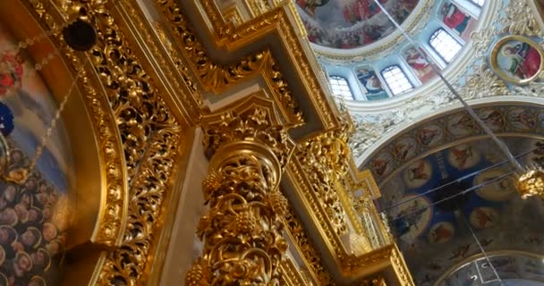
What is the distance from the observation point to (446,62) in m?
16.6

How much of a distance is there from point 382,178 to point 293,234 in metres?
11.1

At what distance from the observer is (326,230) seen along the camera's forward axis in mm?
5367

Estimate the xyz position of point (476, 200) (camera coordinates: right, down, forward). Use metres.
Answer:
(5.89, 1.66, 16.44)

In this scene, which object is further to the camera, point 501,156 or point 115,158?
point 501,156

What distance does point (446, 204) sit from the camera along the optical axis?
53.9 ft

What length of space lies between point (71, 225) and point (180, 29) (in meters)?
1.85

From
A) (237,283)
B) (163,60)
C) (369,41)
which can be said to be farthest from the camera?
(369,41)

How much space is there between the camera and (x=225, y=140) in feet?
12.0

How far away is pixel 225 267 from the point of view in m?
2.72

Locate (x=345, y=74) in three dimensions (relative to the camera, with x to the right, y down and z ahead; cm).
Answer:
(242, -224, 1867)

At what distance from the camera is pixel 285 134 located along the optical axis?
3830 millimetres

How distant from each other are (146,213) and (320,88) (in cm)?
207

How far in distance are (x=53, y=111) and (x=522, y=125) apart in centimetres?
1372

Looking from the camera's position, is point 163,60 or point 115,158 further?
point 163,60

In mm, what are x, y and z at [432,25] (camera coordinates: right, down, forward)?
(5004, -3666, 17766)

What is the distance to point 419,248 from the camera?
16703 millimetres

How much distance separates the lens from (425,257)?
55.2ft

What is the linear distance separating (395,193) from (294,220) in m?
11.5

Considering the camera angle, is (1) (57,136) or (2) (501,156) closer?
(1) (57,136)

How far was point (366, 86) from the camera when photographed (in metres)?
18.0

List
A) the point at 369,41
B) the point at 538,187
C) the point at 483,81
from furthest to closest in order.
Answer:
the point at 369,41 → the point at 483,81 → the point at 538,187

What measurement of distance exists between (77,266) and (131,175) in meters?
0.64
